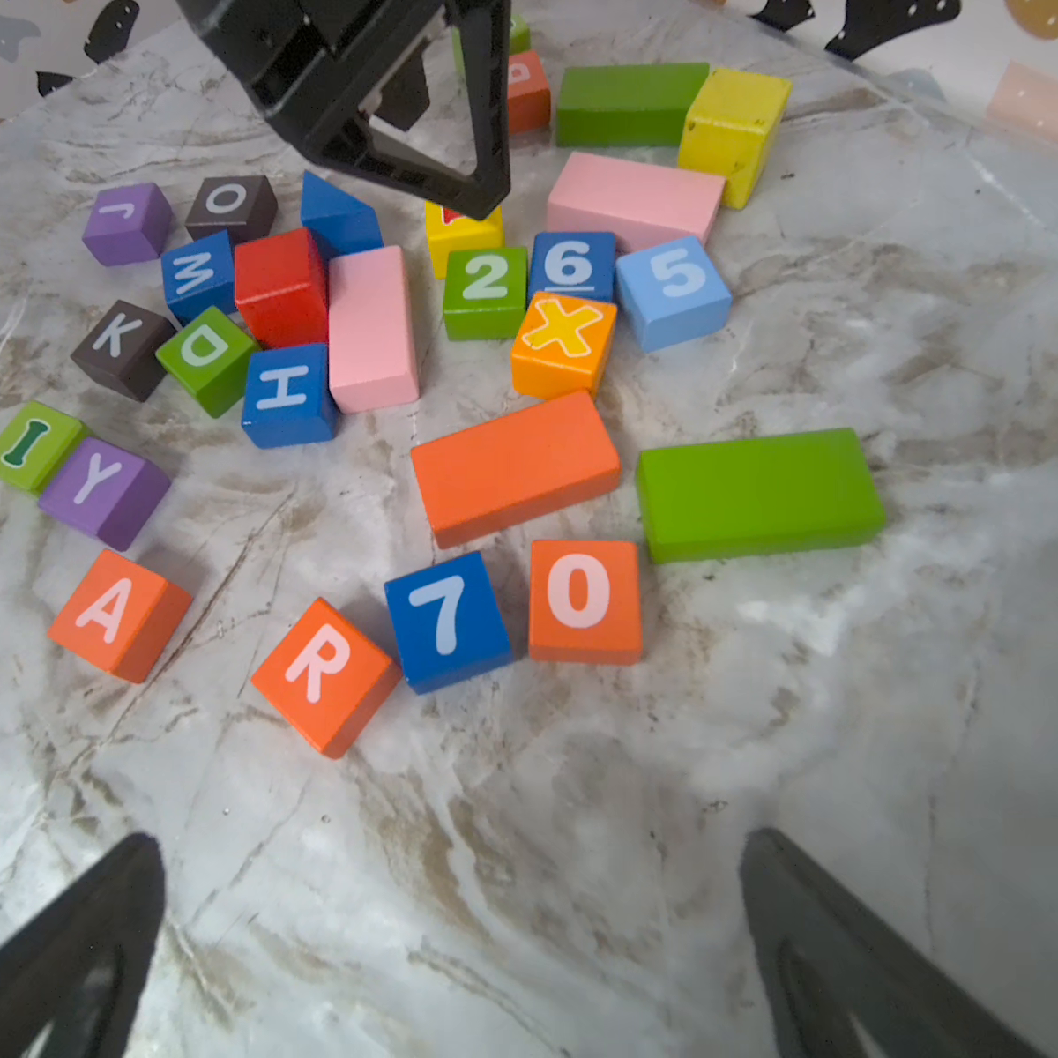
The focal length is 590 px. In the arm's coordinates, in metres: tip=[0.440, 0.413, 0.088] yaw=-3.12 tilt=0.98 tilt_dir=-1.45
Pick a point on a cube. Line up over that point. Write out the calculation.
Cube: pixel (120, 614)
Spot straight below the gripper: (494, 872)
Error right in the picture ≈ -0.110 m
Error up in the picture ≈ 0.062 m
Picture right, in the arm's axes = (cos(yaw), sin(yaw)) = (cos(-3.12), sin(-3.12)) = (-1.000, -0.022)
Picture up, in the arm's axes = (-sin(yaw), cos(yaw)) = (0.022, -1.000)
Move = error right * picture right + error up * picture up = -0.110 * (-1.000, -0.022) + 0.062 * (0.022, -1.000) = (0.111, -0.060) m
New position = tip + move = (0.440, 0.413) + (0.111, -0.060) = (0.551, 0.353) m
Length of the move = sqrt(0.111^2 + (-0.060)^2) = 0.126 m
Lined up already (within 0.02 m)? 0.126 >= 0.02, so no
